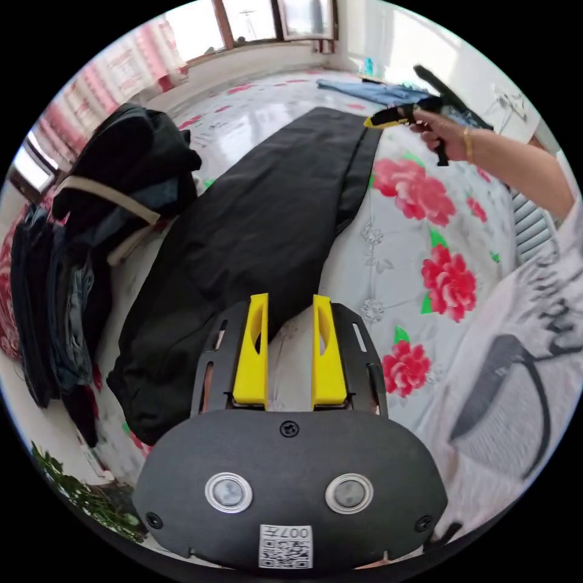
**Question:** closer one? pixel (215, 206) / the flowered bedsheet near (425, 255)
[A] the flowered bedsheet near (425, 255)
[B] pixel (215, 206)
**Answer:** A

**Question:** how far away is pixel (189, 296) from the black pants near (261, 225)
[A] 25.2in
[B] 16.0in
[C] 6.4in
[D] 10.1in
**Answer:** C

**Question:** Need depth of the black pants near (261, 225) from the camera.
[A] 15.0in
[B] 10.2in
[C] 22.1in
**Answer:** B

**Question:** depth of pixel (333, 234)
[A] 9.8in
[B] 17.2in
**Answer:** A

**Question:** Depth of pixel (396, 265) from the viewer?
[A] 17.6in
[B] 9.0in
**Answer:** B

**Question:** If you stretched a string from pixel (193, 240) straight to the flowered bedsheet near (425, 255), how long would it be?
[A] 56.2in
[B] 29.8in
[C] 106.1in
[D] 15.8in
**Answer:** D

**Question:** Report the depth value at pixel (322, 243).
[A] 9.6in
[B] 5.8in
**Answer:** A

